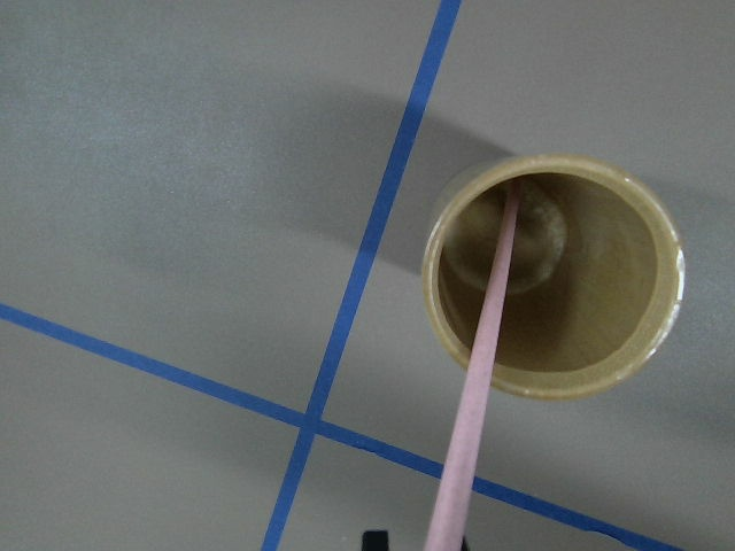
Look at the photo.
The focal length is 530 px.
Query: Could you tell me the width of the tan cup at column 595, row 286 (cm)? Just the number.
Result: 8.1
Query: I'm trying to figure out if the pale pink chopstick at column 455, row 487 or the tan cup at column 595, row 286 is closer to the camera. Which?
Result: pale pink chopstick
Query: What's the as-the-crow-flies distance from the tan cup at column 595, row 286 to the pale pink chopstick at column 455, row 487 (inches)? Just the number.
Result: 5.0
